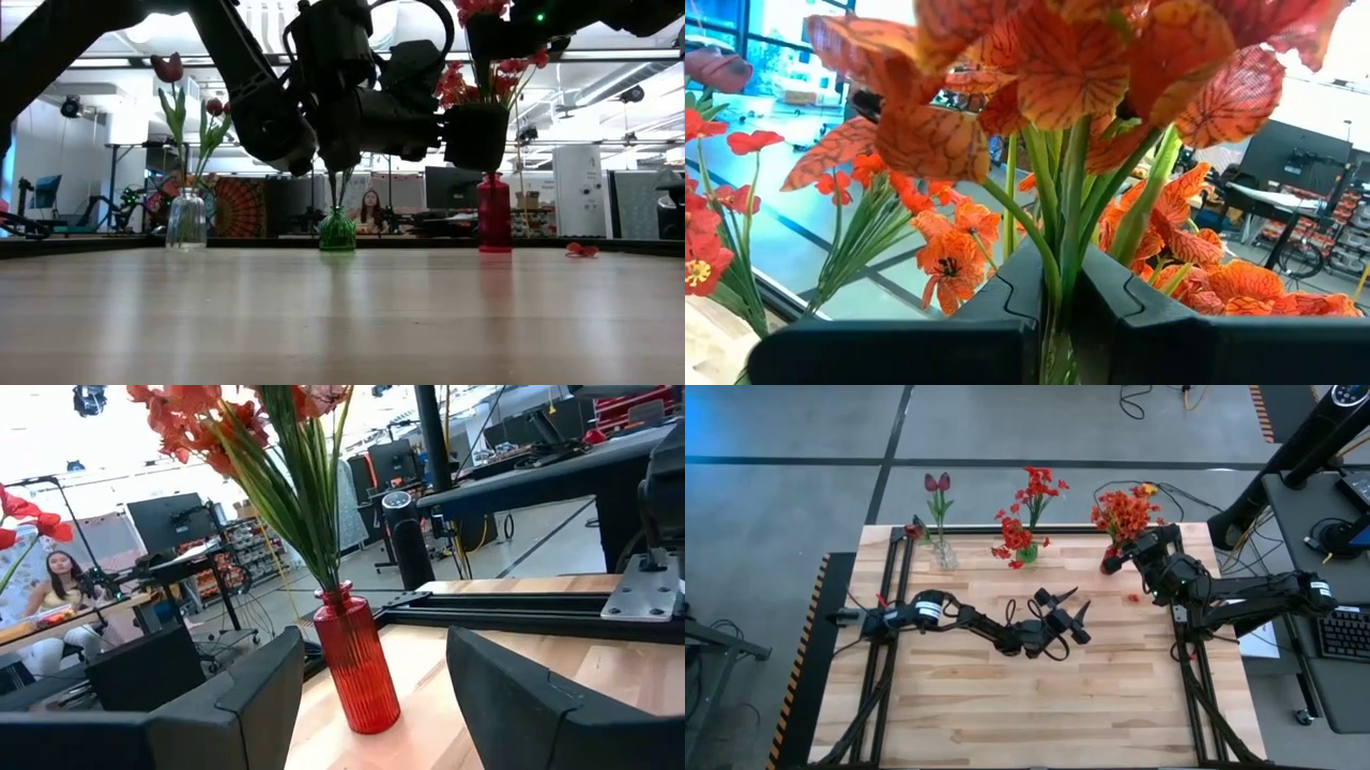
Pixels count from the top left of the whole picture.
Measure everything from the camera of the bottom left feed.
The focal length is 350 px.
Is the red vase at 356,665 more than 10 cm in width? Yes or no?
Answer:
No.
How long is the red vase at 356,665 in actual size?
Answer:
Approximately 12.0 cm.
